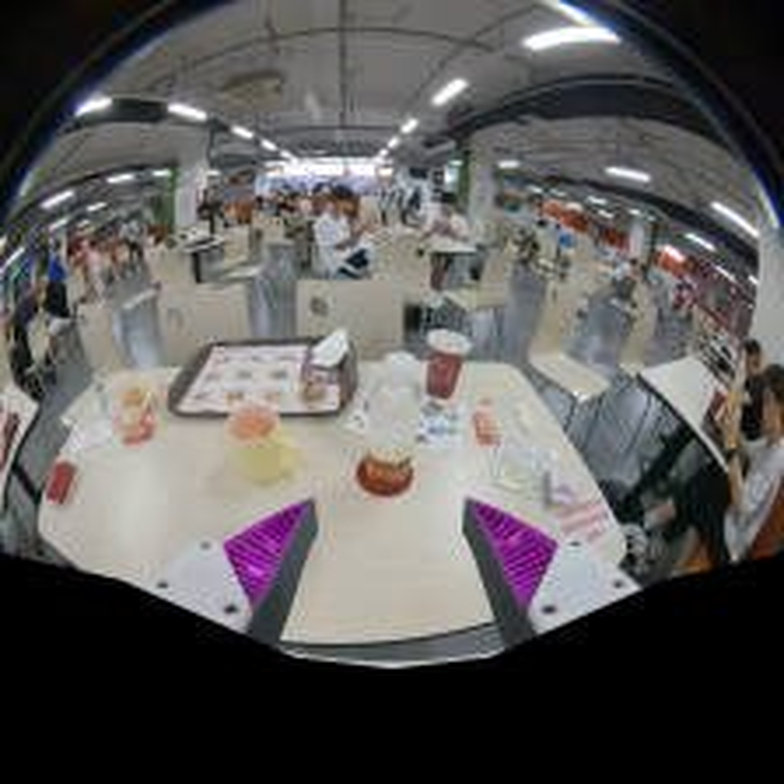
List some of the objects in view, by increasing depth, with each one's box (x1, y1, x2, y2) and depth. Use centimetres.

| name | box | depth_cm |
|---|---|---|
| clear plastic bottle | [368, 354, 424, 490] | 36.0 |
| yellow mug | [228, 406, 301, 483] | 39.2 |
| red packet | [122, 424, 154, 444] | 46.1 |
| red packet | [472, 413, 500, 444] | 57.2 |
| dark red paper cup | [427, 329, 472, 399] | 57.8 |
| brown serving tray | [168, 336, 357, 416] | 65.1 |
| white crumpled napkin | [312, 329, 350, 368] | 71.2 |
| beige chair | [158, 287, 252, 368] | 83.0 |
| beige chair | [298, 276, 402, 360] | 95.4 |
| beige chair | [528, 280, 609, 430] | 156.6 |
| beige chair | [612, 301, 658, 452] | 163.9 |
| beige chair | [444, 252, 518, 357] | 191.5 |
| beige chair | [206, 224, 248, 273] | 291.0 |

